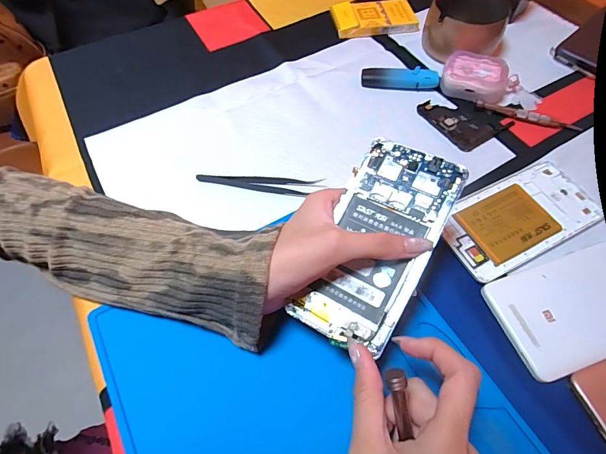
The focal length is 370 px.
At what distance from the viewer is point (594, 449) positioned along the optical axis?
0.235 m

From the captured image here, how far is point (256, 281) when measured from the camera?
0.744 feet

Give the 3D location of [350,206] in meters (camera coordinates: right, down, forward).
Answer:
(0.034, -0.014, 0.260)

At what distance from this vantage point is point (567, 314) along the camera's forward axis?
10.65 inches

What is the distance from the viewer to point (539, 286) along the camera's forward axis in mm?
283

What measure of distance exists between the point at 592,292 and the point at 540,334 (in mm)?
59

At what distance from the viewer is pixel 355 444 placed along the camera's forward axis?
19.6cm

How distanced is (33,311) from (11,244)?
1.012 metres

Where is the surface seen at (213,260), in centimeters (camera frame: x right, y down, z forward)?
(-5.7, 2.1, 23.6)

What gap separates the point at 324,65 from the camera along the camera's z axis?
436 millimetres

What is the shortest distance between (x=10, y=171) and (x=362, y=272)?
277 millimetres

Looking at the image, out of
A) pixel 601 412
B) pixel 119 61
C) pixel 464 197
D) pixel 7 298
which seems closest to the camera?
pixel 601 412

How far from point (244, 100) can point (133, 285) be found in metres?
0.233

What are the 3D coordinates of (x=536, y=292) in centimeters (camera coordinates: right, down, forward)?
(17.7, 4.9, 28.0)

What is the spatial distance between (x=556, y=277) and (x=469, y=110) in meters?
0.196

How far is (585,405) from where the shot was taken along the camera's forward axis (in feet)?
0.799

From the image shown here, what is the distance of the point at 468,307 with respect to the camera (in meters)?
0.282

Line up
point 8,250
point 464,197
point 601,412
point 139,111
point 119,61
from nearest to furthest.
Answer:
1. point 601,412
2. point 8,250
3. point 464,197
4. point 139,111
5. point 119,61

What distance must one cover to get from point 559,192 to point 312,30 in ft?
1.127

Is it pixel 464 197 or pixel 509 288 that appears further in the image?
pixel 464 197

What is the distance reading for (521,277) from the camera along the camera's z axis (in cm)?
28.8

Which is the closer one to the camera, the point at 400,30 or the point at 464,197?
the point at 464,197

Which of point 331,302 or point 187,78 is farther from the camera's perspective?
point 187,78
